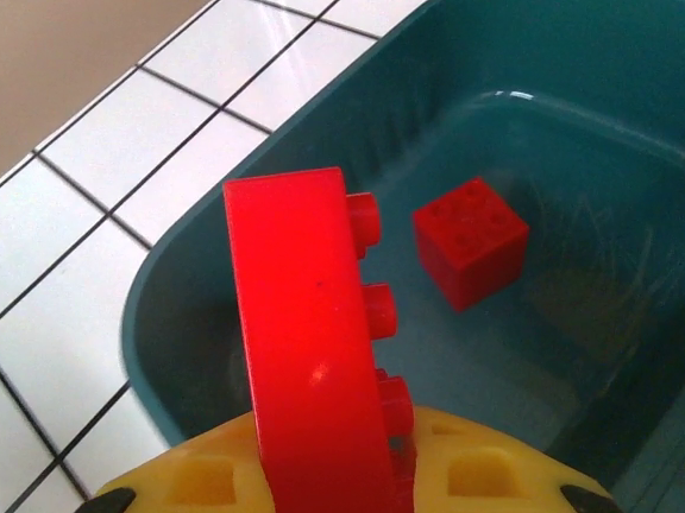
Tell me if the long red lego at pixel x=308, y=354 is farther away than the red cube at pixel x=470, y=240. True or false?
false
What distance is the point at x=177, y=336 from the camera at (millimeters)?
180
what is distance of the point at x=605, y=358 to the camera
Measure in millimeters.
183
So how far is the red cube at pixel x=470, y=240 from the long red lego at pixel x=308, y=354 (millimeters)?
121
